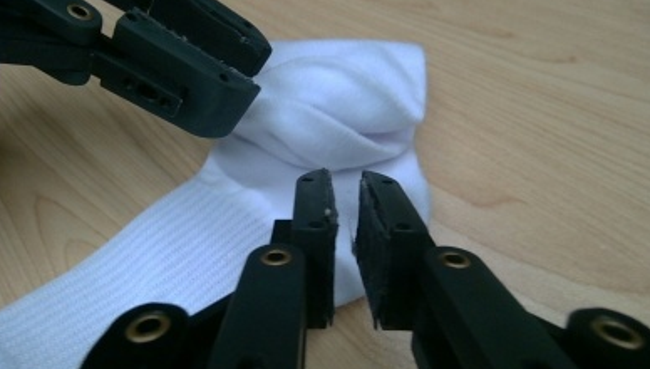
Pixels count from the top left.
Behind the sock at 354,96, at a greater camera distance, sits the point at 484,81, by 7 centimeters.
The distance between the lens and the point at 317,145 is 11 centimeters.
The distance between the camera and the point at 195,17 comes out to 12 centimeters.
